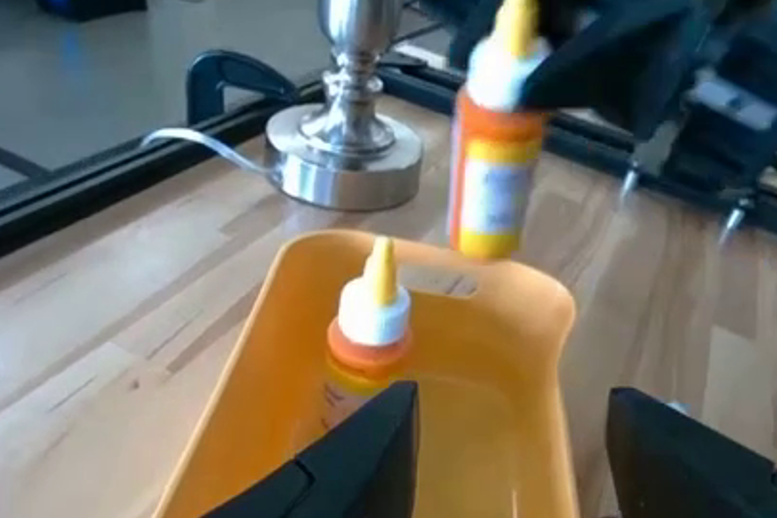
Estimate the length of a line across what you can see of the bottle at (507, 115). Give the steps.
Real size: about 3.3 cm
Edge pixels: (456, 112), (546, 118)
Apparent size = sqrt((546 - 456)^2 + (118 - 112)^2) = 90 px
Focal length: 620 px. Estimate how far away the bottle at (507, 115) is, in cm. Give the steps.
Depth = focal length * real size / apparent size = 620 * 3.3 / 90 = 22.7 cm
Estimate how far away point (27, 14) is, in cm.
307.2
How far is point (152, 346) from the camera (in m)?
0.331
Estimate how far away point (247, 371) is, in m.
0.244
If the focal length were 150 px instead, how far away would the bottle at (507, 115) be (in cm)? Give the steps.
Depth = focal length * real size / apparent size = 150 * 3.3 / 90 = 5.5 cm
